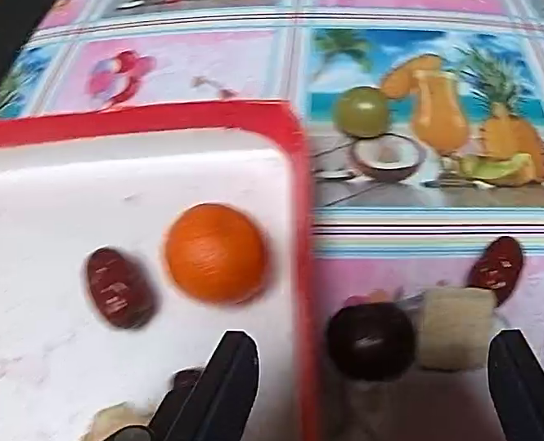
Question: Has the spot at pixel 221,38 got more than 130 millimeters of space between it and the camera? Return a boolean.
Answer: True

Question: In terms of distance from the camera, does the spot at pixel 414,191 exceed the dark plum at 370,340? Return a boolean.
Answer: True

Question: What's the depth to the spot at pixel 208,394? Give it in mm.
Answer: 95

Question: What's the range from the camera to the spot at pixel 477,220? Give it in mm.
Answer: 200

Question: Check if the spot at pixel 530,397 is closer to camera than the spot at pixel 432,197. Return a boolean.
Answer: True

Question: Camera distance of the spot at pixel 498,91? Give it in mm.
Answer: 241

Question: In three-dimensional space, how far apart are the dark plum at 370,340 and the spot at pixel 498,91? Give it in mm.
Answer: 163

Question: Estimate the real-world distance between the spot at pixel 208,394 and the spot at pixel 432,197. Give it in mm.
Answer: 147

